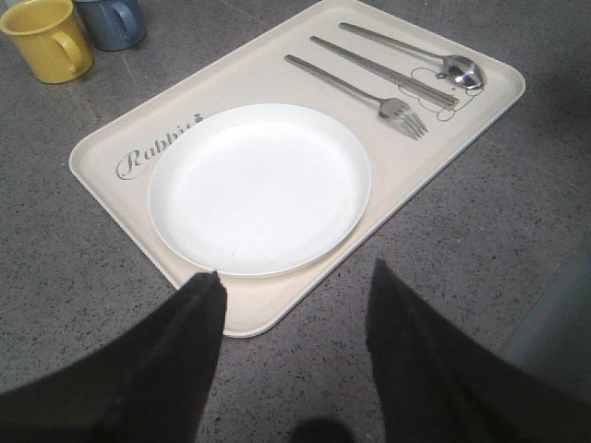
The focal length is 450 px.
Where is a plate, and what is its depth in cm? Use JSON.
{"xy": [261, 188], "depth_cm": 38.8}
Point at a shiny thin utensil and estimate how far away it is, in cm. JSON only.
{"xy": [428, 92], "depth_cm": 45.4}
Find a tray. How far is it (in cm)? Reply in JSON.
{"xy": [114, 161], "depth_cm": 42.6}
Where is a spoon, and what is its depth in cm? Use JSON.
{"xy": [460, 69], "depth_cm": 45.9}
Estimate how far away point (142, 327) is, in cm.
8.8
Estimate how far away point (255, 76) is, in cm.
49.3
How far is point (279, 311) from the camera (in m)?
0.319
